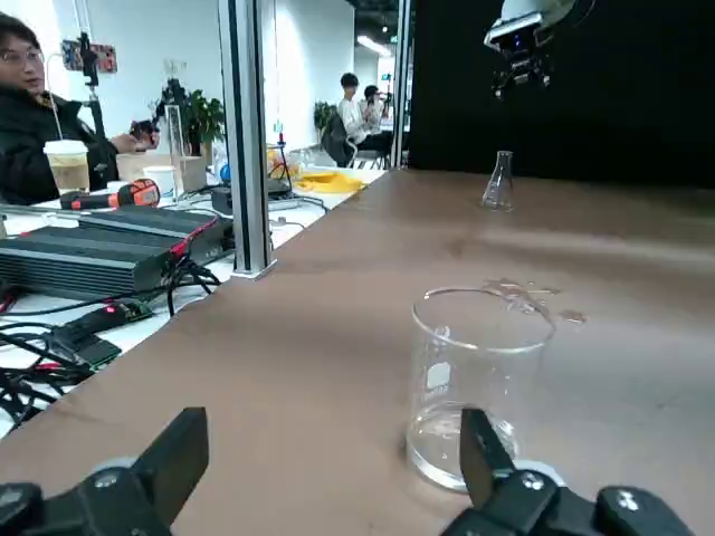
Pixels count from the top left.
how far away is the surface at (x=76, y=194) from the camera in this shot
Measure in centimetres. 99.6
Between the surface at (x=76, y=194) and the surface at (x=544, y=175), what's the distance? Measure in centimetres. 148.8
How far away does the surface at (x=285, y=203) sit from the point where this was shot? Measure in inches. 42.2
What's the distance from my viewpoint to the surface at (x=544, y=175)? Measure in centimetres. 160.6
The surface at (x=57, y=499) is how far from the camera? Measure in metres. 0.099
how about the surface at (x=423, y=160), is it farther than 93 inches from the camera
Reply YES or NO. NO.
